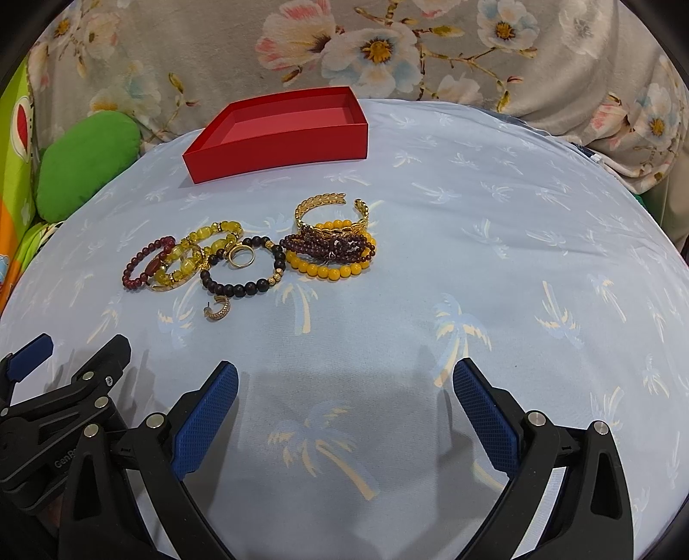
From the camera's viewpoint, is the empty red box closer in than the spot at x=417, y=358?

No

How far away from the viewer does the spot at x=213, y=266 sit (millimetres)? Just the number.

189

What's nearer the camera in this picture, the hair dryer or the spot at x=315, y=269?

No hair dryer visible

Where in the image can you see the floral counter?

Can't see any floral counter

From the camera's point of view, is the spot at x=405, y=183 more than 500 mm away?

No

